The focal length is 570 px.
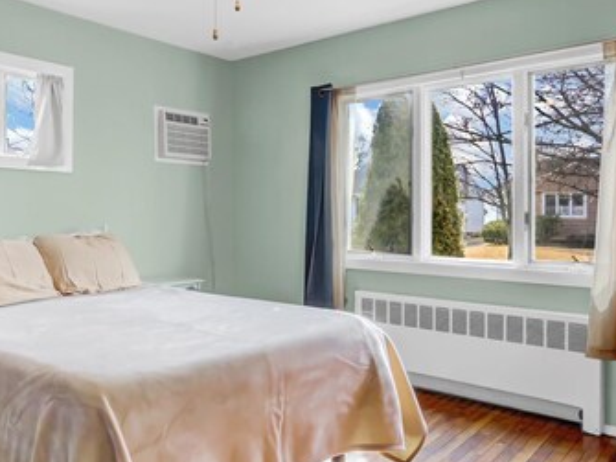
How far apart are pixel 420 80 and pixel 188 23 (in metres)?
1.65

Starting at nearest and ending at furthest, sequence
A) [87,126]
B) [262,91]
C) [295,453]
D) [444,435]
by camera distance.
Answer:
[295,453], [444,435], [87,126], [262,91]

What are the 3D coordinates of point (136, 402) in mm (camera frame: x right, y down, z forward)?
(-504, 501, 1617)

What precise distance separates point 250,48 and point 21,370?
3520 mm

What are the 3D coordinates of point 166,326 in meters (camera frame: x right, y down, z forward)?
(-0.61, 0.41, 2.37)

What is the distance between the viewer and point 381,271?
4.16m

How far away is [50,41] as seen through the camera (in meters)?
3.55

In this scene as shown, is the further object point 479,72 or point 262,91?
point 262,91

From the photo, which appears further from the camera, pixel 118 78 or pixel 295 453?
pixel 118 78

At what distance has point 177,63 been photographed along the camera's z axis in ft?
14.7

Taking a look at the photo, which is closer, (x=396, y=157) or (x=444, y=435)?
(x=444, y=435)

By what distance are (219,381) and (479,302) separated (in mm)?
2293

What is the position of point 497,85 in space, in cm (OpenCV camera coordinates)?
(117, -92, 379)

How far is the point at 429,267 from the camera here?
155 inches

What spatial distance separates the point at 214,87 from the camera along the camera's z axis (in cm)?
482

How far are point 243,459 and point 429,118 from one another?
280 cm

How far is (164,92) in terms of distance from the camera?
438 cm

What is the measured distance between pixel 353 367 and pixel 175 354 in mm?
834

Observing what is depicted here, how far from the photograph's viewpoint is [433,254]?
4.07 meters

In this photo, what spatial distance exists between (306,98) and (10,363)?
3251mm

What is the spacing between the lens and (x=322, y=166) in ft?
14.0

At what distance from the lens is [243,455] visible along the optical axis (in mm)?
1950

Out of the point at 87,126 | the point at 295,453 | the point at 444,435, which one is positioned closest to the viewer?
the point at 295,453
